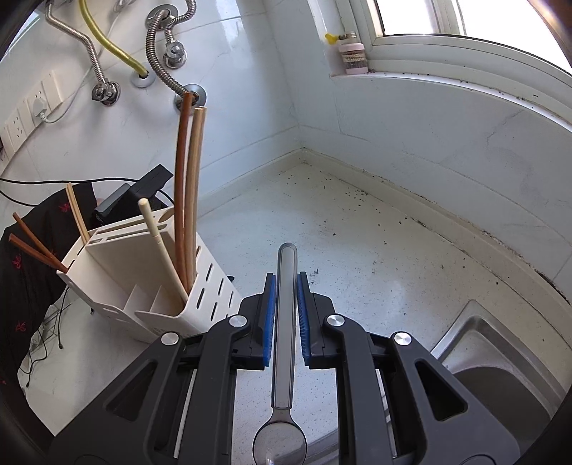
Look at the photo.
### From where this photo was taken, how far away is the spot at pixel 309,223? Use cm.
Around 36.6 cm.

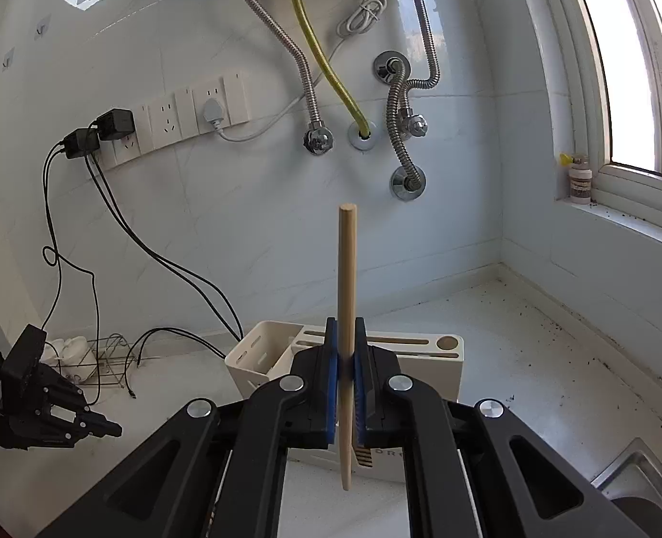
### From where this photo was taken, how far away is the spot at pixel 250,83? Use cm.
Around 38.6 cm.

